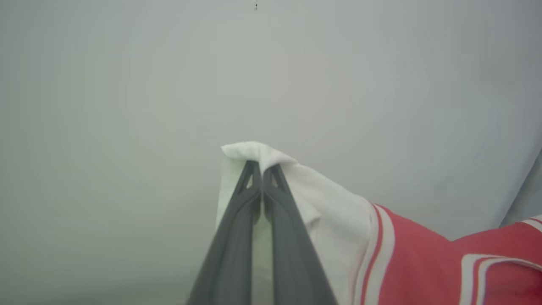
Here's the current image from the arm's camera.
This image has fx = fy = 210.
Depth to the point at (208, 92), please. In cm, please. 37.6 cm.
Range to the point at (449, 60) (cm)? 50.4 cm.
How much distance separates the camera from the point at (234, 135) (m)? 0.412 m.
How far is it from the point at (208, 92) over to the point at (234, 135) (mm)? 95 mm.
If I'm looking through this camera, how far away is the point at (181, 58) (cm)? 35.1 cm.
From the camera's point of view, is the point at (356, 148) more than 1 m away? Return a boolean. False
